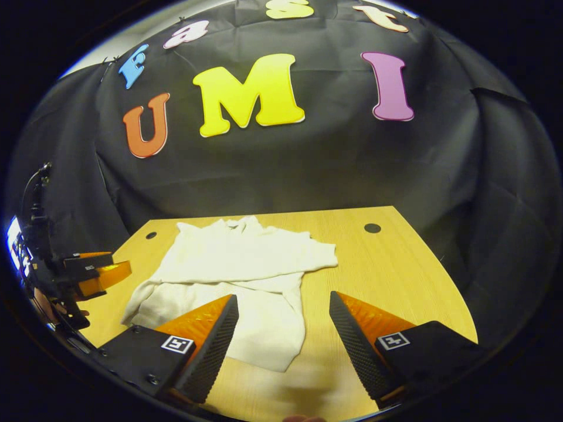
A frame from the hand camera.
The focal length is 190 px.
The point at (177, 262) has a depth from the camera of 50.6 cm.
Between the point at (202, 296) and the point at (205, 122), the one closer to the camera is the point at (202, 296).
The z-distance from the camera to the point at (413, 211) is 65.5 cm.
